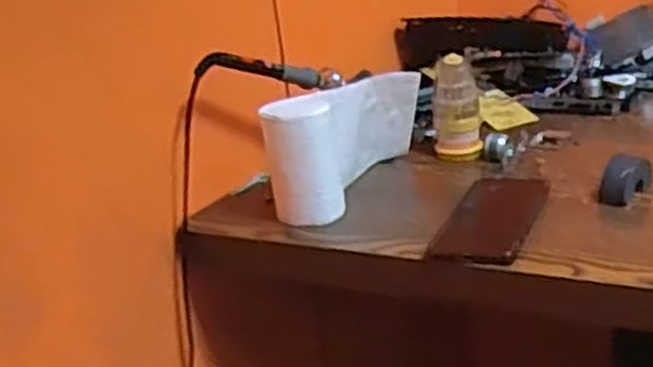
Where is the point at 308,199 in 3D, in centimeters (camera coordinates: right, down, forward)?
(-1.3, 1.5, 75.5)

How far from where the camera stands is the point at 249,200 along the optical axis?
2.808ft

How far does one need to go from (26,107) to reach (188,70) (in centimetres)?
16.3

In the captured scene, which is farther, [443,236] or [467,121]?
[467,121]

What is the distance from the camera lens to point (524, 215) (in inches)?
28.44

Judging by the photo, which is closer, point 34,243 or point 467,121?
point 34,243

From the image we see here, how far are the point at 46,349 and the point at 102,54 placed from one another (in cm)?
23.6

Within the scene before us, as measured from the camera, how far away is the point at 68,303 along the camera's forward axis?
724mm

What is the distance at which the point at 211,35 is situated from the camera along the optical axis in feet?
2.591

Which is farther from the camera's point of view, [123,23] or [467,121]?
[467,121]

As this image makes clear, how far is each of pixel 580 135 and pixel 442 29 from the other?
0.821ft

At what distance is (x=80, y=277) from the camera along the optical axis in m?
0.729

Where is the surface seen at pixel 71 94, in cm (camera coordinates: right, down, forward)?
(-18.1, -6.5, 67.0)

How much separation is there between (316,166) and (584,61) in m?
0.452

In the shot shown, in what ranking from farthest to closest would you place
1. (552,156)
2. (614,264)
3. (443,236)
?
1. (552,156)
2. (443,236)
3. (614,264)

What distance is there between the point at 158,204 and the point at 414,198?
232 millimetres

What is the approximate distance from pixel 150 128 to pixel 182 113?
1.21 inches

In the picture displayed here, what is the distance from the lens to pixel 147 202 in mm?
765

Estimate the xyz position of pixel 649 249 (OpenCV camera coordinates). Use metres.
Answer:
(0.258, 0.053, 0.640)

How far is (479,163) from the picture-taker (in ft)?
2.853

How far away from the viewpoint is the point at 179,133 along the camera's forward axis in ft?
2.506

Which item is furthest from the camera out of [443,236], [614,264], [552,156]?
[552,156]

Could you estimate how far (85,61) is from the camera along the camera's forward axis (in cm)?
67.5
